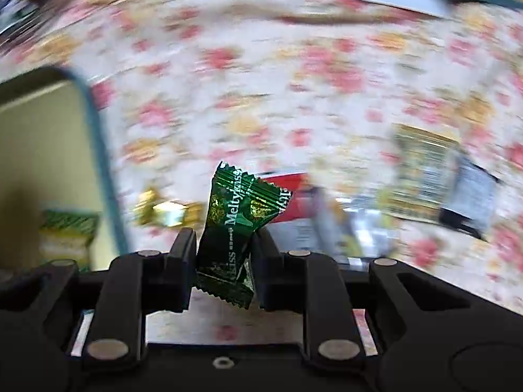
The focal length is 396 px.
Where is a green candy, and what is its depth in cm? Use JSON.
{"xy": [234, 222], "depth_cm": 13.9}
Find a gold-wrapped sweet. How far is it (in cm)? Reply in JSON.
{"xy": [158, 210], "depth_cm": 30.1}
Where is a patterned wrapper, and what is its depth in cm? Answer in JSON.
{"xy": [422, 172], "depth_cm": 26.7}
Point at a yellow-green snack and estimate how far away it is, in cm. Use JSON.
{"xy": [68, 232], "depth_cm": 29.5}
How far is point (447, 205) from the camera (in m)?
0.26
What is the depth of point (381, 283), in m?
0.08
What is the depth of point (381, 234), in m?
0.28
